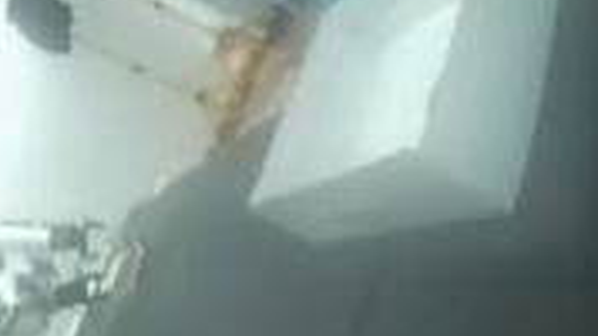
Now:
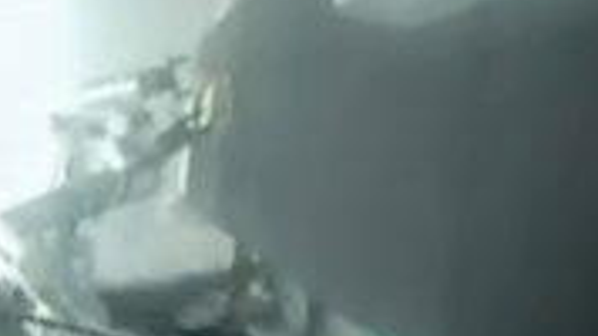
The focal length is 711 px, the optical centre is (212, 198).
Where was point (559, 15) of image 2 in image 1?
[451, 257]
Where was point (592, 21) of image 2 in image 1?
[479, 268]
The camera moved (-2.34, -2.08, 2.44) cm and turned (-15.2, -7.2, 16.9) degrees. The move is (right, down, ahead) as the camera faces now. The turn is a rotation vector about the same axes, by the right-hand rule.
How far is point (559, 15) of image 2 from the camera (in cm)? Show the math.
Match in image 1: (451, 257)
Lens distortion: too large to triangulate
Depth ≈ 50.8 cm
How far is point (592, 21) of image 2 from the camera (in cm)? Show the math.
Match in image 1: (479, 268)
Lens distortion: too large to triangulate
Depth ≈ 46.4 cm
